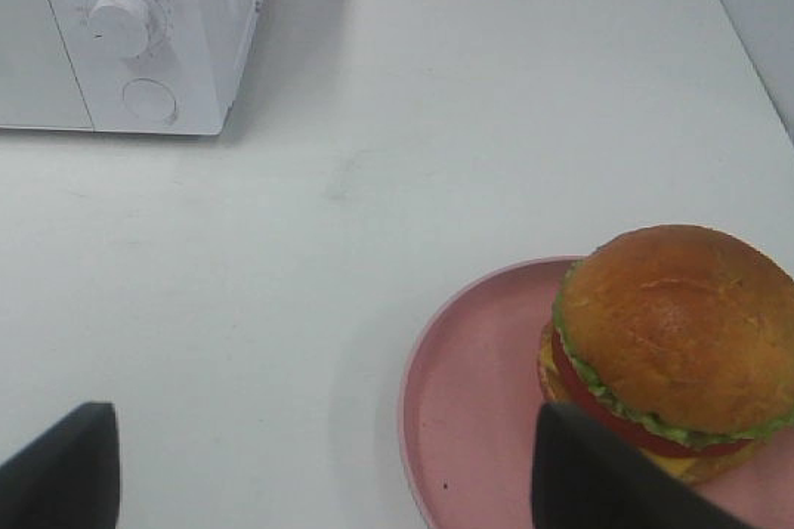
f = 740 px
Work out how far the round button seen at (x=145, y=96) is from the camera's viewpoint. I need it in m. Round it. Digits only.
0.50
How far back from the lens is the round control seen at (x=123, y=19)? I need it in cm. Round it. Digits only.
44
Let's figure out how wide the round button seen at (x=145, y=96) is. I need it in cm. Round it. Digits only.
4
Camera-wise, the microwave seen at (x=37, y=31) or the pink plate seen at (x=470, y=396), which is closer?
pink plate
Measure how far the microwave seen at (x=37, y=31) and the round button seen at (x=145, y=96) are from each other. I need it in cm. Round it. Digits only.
8
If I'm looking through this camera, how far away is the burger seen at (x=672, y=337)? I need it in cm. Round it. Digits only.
31
